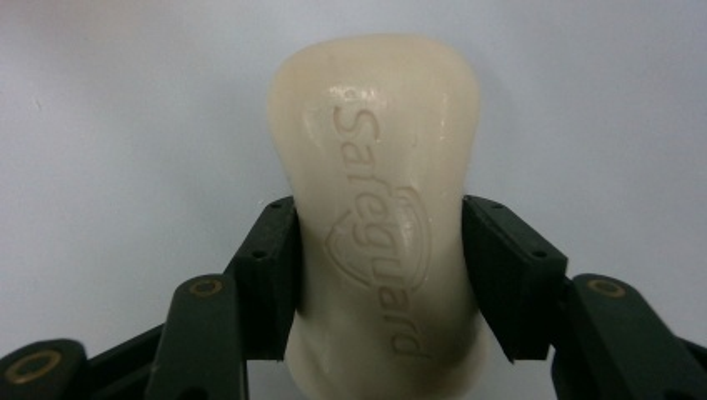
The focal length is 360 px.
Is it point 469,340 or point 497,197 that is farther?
point 497,197

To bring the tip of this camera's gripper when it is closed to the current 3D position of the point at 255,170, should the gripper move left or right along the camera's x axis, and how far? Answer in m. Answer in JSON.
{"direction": "left", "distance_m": 0.037}

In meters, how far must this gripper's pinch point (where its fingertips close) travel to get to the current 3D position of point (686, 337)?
0.10

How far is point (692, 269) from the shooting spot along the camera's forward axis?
11.1cm

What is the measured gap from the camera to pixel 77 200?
10.6 centimetres

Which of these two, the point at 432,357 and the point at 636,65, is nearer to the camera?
the point at 432,357

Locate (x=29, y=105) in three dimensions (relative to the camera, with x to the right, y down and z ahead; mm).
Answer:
(-94, -27, 104)

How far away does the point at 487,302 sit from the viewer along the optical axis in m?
0.08

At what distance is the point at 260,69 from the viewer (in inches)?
4.11

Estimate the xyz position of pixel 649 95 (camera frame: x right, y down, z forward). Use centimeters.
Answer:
(8.8, -3.1, 10.6)

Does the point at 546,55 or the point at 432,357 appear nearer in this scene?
the point at 432,357

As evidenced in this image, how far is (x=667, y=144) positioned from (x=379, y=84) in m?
0.09

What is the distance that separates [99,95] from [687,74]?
0.565 feet

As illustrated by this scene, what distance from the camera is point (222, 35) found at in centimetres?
10.3

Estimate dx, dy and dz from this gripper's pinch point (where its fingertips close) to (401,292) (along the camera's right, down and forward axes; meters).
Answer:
(0.002, 0.014, -0.032)

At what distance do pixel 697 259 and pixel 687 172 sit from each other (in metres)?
0.03

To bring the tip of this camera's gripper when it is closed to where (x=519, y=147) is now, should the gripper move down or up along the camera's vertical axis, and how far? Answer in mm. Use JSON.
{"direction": "up", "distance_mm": 22}

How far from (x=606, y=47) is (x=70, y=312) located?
0.18 metres

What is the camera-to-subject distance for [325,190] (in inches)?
3.16

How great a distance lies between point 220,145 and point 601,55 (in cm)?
11.4

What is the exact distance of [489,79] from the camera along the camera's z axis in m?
0.10

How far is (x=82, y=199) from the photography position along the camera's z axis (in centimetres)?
10.6

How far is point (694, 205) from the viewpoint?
10.9cm

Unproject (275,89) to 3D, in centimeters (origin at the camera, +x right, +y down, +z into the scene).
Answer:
(-1.8, -2.5, 8.3)

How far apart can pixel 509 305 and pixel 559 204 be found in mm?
51
